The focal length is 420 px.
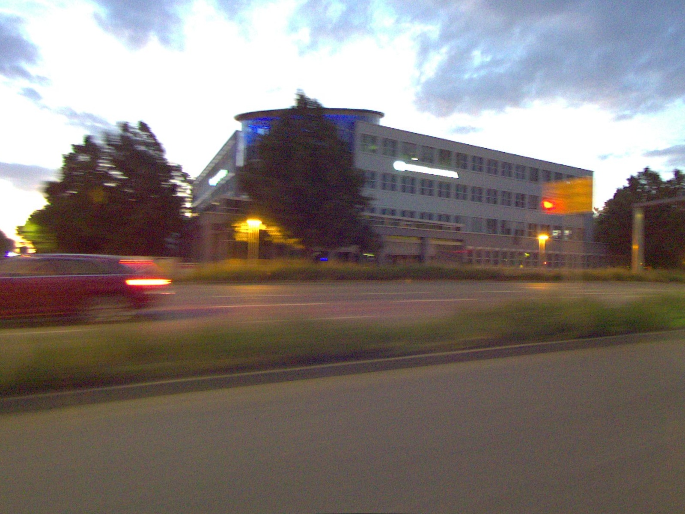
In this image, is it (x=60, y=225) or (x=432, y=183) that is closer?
(x=60, y=225)

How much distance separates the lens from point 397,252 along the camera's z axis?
134 ft

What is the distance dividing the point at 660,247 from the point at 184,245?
177 ft

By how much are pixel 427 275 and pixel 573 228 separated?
1747 inches

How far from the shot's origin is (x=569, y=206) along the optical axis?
316 inches

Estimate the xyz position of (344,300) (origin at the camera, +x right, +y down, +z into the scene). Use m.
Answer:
(0.10, 1.44, 14.49)

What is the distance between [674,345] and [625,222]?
55395 mm

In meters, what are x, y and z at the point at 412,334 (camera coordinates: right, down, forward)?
(1.08, 1.15, 6.45)

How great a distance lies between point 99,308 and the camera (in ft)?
30.0

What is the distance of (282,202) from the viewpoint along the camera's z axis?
2682cm

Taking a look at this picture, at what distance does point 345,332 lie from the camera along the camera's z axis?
6.23 metres

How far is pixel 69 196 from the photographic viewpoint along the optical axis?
35.5m

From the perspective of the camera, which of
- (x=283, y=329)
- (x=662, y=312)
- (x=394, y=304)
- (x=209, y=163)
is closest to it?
(x=283, y=329)

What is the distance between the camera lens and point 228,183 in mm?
52535

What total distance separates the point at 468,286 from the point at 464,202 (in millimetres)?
29622

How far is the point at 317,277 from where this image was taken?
2408cm

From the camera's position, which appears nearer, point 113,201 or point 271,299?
point 271,299

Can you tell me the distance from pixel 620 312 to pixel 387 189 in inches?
1780

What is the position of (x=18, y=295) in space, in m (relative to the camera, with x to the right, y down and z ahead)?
(-6.31, 0.73, 8.62)

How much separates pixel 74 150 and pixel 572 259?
5452 centimetres

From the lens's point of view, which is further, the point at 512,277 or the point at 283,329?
the point at 512,277

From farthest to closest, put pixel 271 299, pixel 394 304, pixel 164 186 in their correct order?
pixel 164 186, pixel 271 299, pixel 394 304

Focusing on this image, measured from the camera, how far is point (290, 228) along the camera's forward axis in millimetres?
28061
